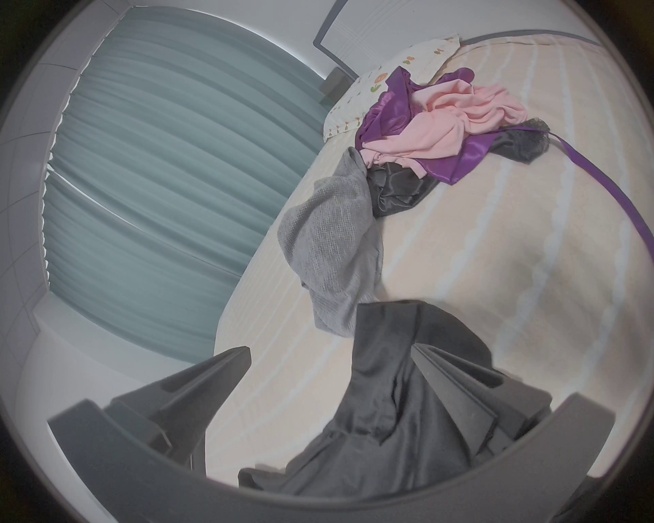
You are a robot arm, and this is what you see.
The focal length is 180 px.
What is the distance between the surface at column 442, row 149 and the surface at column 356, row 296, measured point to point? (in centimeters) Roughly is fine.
approximately 23 cm
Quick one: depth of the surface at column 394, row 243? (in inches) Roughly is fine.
approximately 9 in
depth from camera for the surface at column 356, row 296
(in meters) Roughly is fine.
approximately 0.19 m
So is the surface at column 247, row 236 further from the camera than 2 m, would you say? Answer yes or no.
no
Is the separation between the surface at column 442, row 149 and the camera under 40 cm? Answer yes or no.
yes
